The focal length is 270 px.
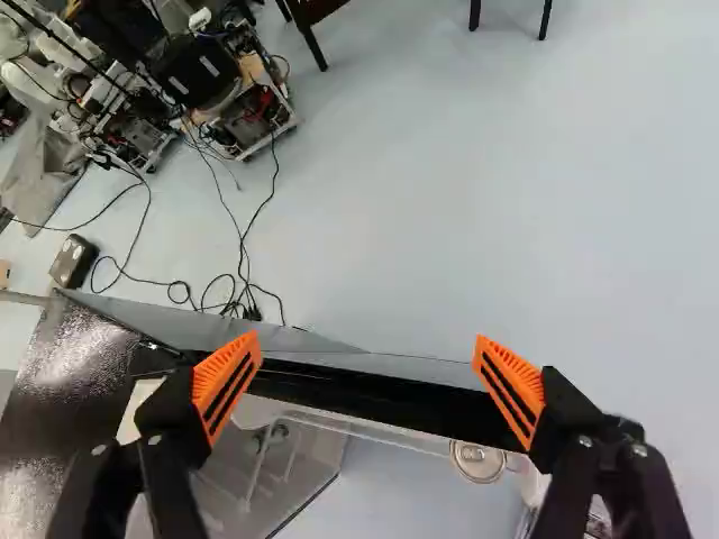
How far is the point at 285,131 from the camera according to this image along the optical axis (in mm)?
1577

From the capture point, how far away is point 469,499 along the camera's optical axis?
0.854 m

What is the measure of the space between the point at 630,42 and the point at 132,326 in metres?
1.888

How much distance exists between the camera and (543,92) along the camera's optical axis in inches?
44.10

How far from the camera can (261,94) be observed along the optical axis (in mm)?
1315

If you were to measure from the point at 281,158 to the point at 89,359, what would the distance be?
1.409m

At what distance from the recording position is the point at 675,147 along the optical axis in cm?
90.5

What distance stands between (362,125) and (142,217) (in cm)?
167.0

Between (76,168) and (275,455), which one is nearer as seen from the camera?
(275,455)

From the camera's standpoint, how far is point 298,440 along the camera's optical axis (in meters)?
0.839

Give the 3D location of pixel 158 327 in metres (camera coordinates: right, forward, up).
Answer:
(-0.335, 0.420, -0.073)

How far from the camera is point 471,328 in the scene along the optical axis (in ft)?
3.247

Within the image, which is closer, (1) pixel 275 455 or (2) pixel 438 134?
(1) pixel 275 455

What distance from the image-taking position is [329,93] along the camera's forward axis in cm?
154.2

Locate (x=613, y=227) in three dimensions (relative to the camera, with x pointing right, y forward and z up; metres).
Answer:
(0.842, 0.916, 0.187)

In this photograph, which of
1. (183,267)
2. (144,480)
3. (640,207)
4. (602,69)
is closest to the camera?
(144,480)

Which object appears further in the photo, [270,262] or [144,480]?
[270,262]

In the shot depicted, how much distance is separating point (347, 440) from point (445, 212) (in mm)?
988

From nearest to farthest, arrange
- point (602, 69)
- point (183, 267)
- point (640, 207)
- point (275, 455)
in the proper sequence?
1. point (275, 455)
2. point (640, 207)
3. point (602, 69)
4. point (183, 267)

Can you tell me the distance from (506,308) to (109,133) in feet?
8.284

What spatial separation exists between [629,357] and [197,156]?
97.49 inches

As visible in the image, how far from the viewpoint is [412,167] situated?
124.1 centimetres

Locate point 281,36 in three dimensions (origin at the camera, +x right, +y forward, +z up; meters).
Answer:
(-0.630, 1.857, 1.728)
